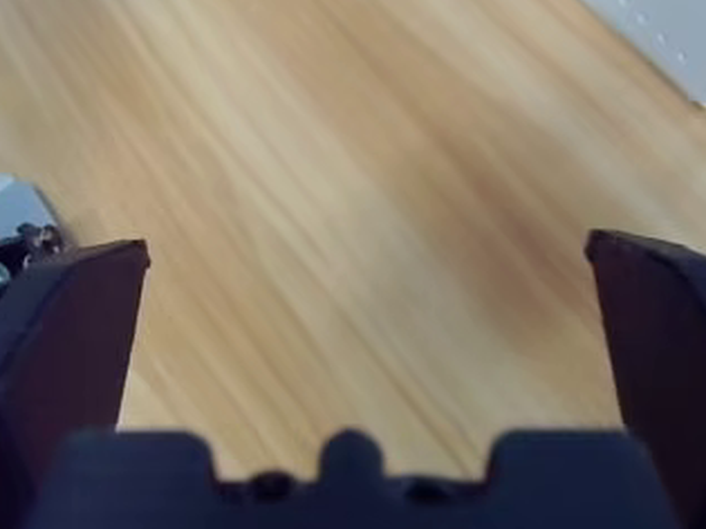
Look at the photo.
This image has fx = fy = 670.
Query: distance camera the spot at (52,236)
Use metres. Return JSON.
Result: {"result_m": 0.31}
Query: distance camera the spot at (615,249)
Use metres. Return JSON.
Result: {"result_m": 0.12}
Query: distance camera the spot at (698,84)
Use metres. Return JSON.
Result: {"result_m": 0.28}
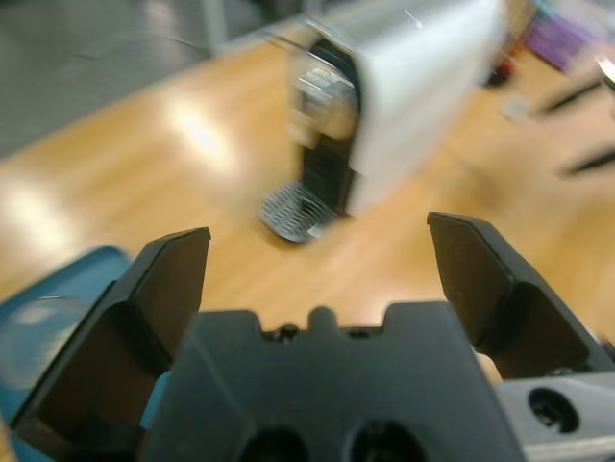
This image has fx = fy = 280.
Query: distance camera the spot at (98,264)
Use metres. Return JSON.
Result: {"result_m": 0.34}
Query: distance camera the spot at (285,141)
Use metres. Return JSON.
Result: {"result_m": 0.45}
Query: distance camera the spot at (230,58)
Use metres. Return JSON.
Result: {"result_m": 0.53}
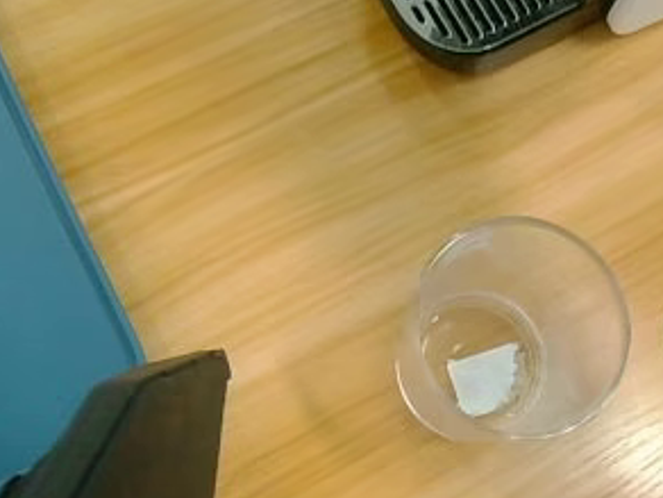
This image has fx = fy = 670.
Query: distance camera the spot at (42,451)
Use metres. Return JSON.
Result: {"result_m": 0.27}
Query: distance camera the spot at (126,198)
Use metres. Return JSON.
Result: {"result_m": 0.30}
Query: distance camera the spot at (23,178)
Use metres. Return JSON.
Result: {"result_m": 0.30}
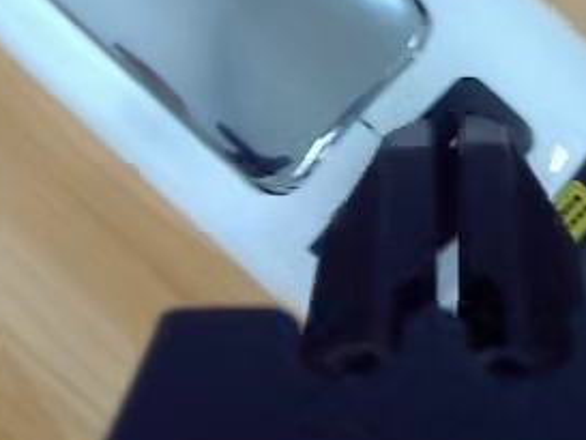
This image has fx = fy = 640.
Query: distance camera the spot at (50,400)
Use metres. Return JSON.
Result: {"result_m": 0.40}
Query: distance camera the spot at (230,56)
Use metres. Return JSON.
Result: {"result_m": 0.13}
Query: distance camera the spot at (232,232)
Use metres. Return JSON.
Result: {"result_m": 0.15}
